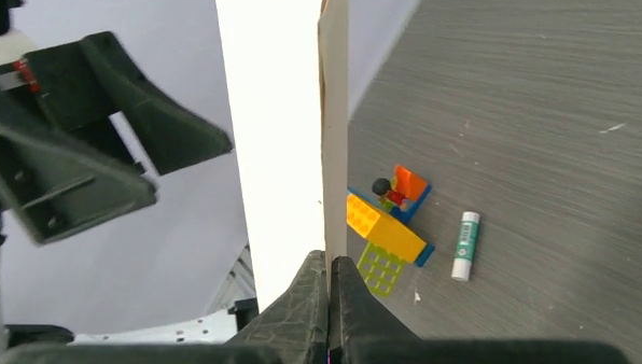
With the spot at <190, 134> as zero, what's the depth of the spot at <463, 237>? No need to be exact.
Roughly 25 cm.
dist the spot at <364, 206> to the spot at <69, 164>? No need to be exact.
Roughly 35 cm.
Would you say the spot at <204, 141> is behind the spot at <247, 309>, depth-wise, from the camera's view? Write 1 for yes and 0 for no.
0
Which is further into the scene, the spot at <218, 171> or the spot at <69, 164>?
The spot at <218, 171>.
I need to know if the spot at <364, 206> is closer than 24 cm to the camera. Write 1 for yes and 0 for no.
0
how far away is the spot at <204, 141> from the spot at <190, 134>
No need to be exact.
Roughly 1 cm.
